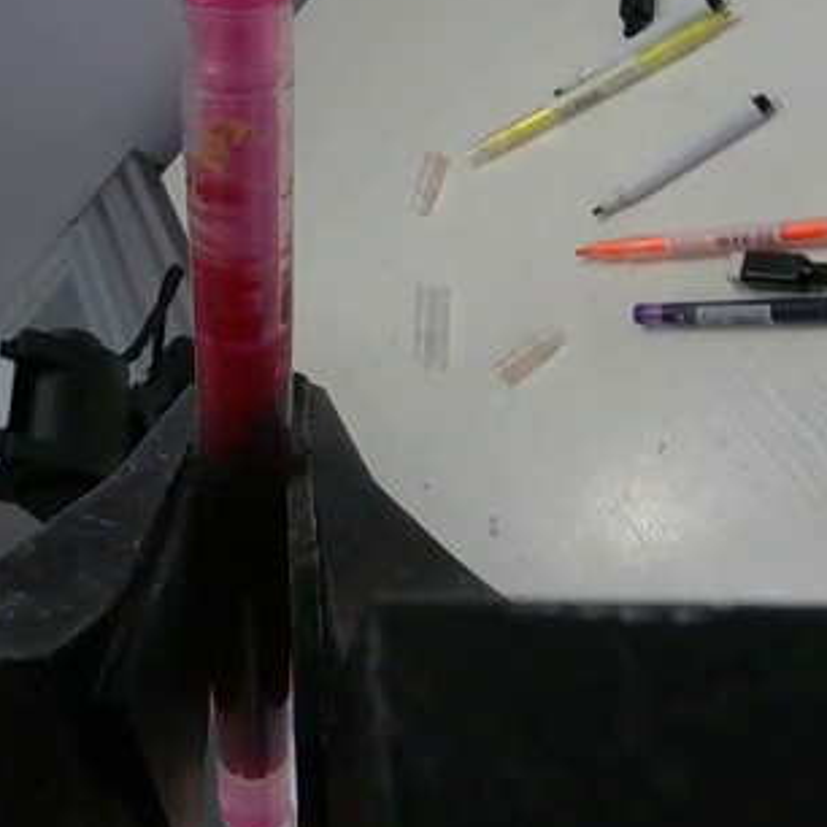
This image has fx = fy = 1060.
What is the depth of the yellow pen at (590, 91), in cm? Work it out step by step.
Real span ≈ 14.2 cm
Edges: (474, 165), (727, 5)
Span in the image = sqrt((727 - 474)^2 + (165 - 5)^2) = 299 px
Distance from the camera = focal length * real span / span in the image = 1060 * 14.2 / 299 = 50.3 cm
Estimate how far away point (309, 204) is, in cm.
64.2
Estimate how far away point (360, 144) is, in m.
0.63
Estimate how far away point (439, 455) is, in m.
0.50
